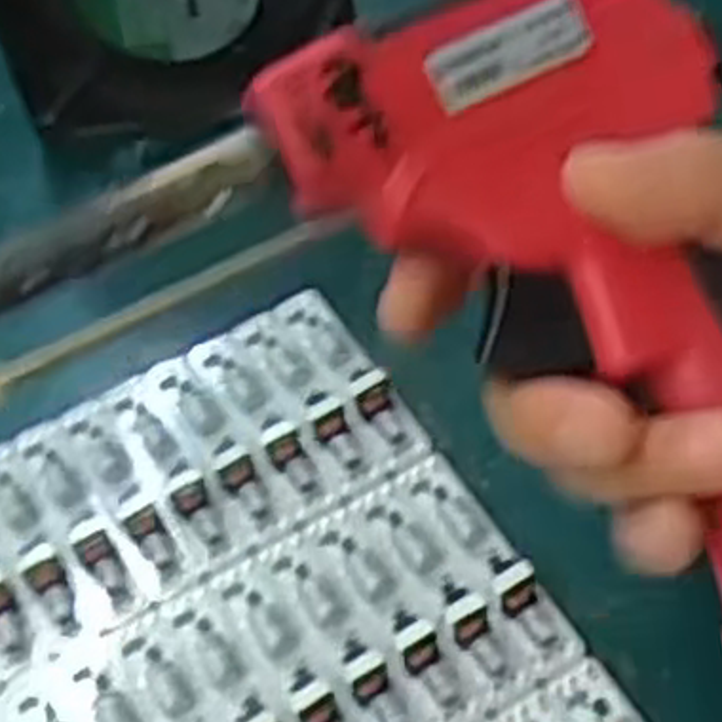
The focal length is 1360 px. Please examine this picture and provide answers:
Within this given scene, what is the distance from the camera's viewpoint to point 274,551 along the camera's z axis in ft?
1.241

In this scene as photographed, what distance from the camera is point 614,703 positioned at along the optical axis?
340 mm

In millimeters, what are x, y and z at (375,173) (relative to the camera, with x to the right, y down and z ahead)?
(3, -36, 261)

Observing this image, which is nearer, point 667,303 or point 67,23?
point 667,303

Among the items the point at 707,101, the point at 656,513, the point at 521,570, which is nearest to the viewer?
the point at 656,513

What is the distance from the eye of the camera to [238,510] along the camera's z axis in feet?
1.260

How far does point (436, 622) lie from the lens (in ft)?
1.158

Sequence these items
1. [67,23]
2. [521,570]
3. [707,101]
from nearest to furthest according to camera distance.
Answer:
[707,101]
[521,570]
[67,23]

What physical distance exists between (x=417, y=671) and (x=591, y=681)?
45 mm

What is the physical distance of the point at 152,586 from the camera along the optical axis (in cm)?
37.5

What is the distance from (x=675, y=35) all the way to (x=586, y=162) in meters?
0.040

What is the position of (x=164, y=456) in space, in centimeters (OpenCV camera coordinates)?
(-5.8, 2.8, 40.0)

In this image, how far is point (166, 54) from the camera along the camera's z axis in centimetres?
46.1

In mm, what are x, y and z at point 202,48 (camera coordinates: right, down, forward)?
(-54, -106, 458)

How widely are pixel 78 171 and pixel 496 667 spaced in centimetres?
24.9

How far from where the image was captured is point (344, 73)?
0.258 m

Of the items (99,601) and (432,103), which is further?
(99,601)

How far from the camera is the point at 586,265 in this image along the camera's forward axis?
26.3 cm

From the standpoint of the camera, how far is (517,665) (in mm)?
349

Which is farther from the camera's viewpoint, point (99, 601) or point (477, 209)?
point (99, 601)

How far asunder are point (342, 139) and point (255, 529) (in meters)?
0.155

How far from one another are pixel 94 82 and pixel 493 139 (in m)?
0.248

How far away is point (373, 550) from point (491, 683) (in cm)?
5.0
